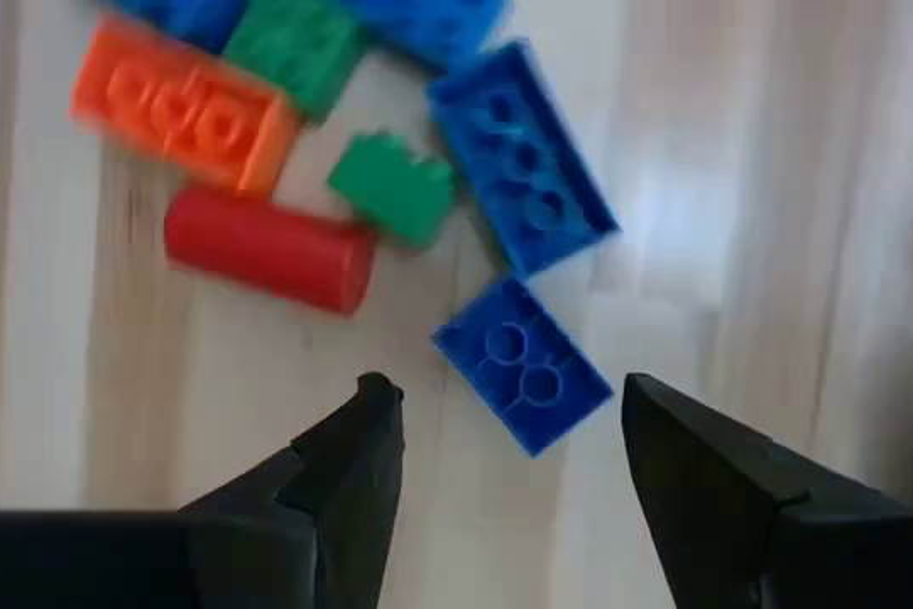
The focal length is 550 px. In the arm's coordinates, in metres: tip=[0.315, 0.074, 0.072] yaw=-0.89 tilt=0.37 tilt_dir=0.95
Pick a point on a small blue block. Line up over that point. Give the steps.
Small blue block: at (519, 362)
Where the gripper would land: (513, 372)
Error right in the picture ≈ 0.002 m
Error up in the picture ≈ 0.002 m
Picture right, in the arm's axes = (cos(yaw), sin(yaw)) = (cos(-0.89), sin(-0.89)) = (0.629, -0.777)
Picture up, in the arm's axes = (-sin(yaw), cos(yaw)) = (0.777, 0.629)
Move = error right × picture right + error up × picture up = 0.002 × (0.629, -0.777) + 0.002 × (0.777, 0.629) = (0.003, 0.000) m
New position = tip + move = (0.315, 0.074) + (0.003, 0.000) = (0.318, 0.074) m
Distance to move = √(0.003² + 0.000²) = 0.003 m
Already lined up (within 0.02 m)? 0.003 < 0.02, so yes
